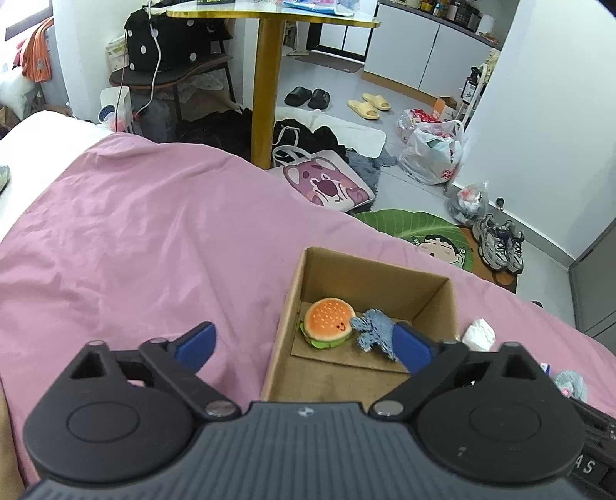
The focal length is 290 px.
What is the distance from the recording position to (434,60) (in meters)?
1.650

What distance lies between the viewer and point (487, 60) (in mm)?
983

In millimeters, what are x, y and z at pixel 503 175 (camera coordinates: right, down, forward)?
(923, -381, 1060)

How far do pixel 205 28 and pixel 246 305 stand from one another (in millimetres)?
1124

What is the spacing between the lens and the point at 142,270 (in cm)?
32.4

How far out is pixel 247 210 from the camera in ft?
1.322

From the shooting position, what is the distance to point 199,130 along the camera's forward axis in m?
1.035

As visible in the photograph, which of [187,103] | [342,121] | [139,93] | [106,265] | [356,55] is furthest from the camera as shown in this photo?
[356,55]

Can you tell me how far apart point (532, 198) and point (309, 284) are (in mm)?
1353

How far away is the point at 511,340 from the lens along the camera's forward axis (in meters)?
0.327

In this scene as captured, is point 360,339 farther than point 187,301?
No

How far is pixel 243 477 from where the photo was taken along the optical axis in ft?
0.130

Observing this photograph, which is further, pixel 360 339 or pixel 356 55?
pixel 356 55

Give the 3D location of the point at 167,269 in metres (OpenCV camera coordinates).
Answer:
(-0.173, 0.016, 0.330)

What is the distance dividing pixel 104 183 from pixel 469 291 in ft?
2.043

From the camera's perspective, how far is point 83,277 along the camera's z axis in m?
0.296

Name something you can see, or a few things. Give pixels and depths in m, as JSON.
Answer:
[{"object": "white wad", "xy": [477, 333], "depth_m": 0.306}, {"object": "plush hamburger", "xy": [328, 323], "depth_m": 0.282}, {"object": "open cardboard box", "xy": [436, 298], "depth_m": 0.278}, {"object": "leaf rug", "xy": [427, 234], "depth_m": 1.070}, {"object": "pink bedspread", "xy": [153, 249], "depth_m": 0.344}]

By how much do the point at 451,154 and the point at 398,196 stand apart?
32.8cm
